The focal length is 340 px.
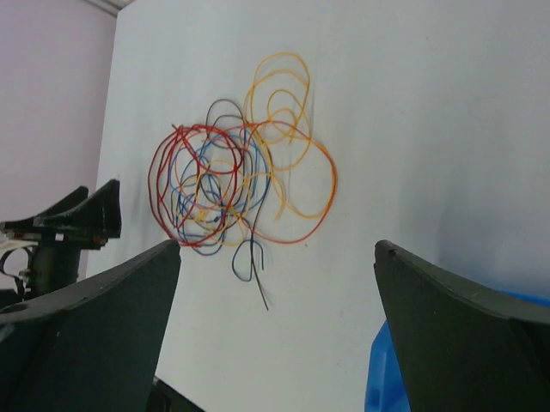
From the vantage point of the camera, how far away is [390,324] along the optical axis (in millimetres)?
129

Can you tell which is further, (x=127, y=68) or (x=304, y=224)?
(x=127, y=68)

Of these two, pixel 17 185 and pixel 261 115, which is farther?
pixel 17 185

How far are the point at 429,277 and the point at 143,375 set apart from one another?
96 mm

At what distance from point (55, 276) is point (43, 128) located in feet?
1.410

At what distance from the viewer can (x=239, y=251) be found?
0.438 meters

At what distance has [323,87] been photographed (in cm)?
37.6

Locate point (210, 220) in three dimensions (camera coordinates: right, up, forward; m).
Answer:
(-0.096, -0.017, 0.478)

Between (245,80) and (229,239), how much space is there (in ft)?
0.721

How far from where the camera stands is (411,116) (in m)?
0.310

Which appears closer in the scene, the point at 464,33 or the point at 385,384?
the point at 385,384

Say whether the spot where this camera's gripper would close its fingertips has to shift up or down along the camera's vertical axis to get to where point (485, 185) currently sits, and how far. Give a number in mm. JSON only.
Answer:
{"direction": "up", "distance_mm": 35}

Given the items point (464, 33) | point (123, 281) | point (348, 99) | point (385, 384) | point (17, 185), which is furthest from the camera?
point (17, 185)

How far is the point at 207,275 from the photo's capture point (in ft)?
1.556

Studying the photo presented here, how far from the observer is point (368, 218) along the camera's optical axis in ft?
1.079

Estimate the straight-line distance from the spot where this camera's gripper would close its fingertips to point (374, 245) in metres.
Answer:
0.198

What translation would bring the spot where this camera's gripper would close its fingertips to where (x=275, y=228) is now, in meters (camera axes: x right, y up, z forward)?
(-0.003, -0.008, 0.253)

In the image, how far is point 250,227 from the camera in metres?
0.429

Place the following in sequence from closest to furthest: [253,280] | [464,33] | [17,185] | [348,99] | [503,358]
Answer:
1. [503,358]
2. [464,33]
3. [348,99]
4. [253,280]
5. [17,185]

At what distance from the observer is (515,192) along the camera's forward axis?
254mm

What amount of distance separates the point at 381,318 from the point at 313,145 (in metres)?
0.194

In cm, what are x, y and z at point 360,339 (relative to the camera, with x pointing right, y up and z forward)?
(7.9, -12.7, 32.3)

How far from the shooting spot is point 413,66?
312mm

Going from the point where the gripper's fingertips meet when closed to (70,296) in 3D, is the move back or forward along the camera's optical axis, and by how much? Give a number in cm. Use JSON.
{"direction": "back", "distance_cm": 6.5}

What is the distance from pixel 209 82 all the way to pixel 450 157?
0.371 meters

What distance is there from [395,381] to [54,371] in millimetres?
193

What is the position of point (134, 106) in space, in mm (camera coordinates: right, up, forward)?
(-286, 203, 663)
